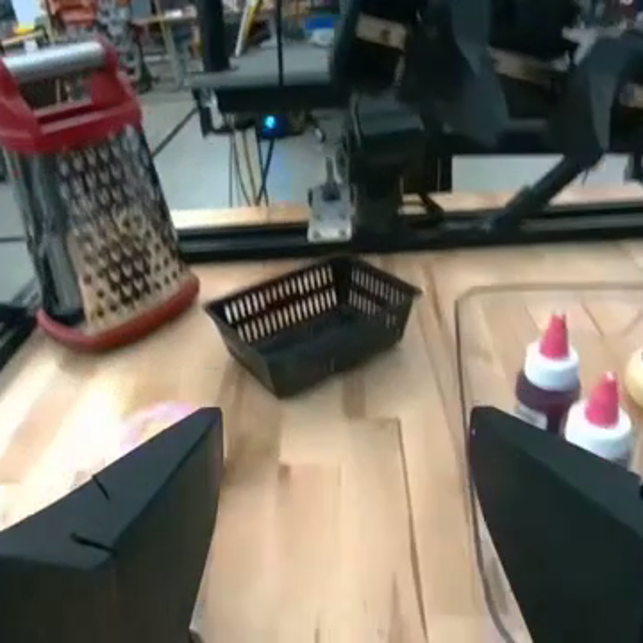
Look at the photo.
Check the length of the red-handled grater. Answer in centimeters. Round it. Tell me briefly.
The estimate for the length of the red-handled grater is 26 cm.
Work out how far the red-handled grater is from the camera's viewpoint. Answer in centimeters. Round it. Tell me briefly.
The distance between the lens and the red-handled grater is 53 cm.
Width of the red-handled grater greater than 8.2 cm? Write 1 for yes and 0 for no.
1
